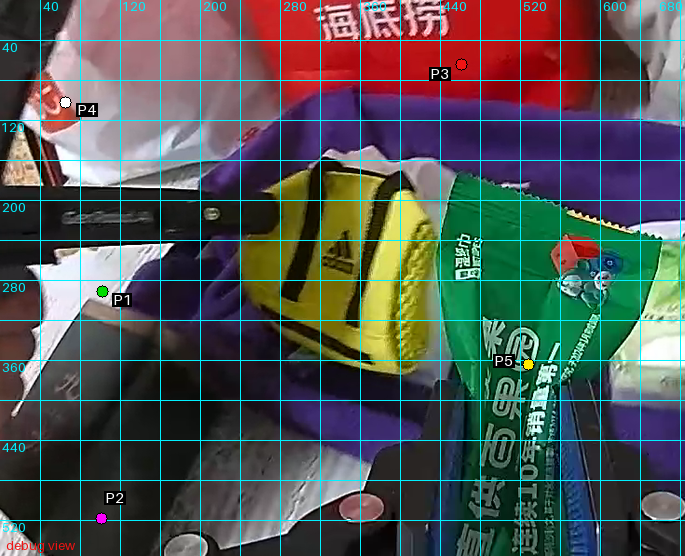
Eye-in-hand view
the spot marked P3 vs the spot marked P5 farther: spot marked P3
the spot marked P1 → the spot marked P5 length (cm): 37
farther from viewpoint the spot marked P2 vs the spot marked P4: spot marked P4
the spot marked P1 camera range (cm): 40
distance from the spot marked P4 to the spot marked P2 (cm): 31
